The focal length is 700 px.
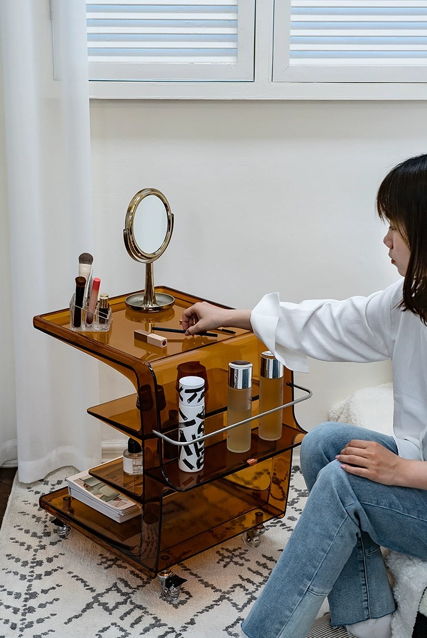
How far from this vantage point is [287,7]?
5.58 feet

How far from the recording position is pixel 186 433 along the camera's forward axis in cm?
131

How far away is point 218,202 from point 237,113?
229 mm

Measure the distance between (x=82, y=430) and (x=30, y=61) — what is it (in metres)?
0.92

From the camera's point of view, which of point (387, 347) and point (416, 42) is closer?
point (387, 347)

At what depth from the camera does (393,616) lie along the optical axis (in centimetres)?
120

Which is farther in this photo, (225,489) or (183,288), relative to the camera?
(183,288)

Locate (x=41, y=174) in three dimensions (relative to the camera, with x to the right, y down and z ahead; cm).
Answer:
(-42, -35, 171)

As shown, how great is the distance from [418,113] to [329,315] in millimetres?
782

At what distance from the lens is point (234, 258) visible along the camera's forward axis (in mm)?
1876

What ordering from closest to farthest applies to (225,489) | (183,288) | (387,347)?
(387,347)
(225,489)
(183,288)

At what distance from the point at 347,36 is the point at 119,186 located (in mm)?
680

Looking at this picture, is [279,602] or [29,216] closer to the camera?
[279,602]

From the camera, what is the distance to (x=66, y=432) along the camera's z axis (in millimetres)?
1919

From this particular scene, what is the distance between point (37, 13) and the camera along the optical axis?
1.62 metres

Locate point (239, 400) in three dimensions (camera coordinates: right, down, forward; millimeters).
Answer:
(51, 158, 1362)

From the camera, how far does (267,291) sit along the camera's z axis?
75.3 inches

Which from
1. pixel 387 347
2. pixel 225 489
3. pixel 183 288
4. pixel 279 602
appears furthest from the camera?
pixel 183 288

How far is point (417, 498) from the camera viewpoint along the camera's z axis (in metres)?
1.10

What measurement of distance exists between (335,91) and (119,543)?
1.18 meters

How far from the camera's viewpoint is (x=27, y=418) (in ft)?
5.93

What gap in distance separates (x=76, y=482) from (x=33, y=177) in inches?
28.5

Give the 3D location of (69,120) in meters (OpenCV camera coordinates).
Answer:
(-0.34, -0.47, 1.66)
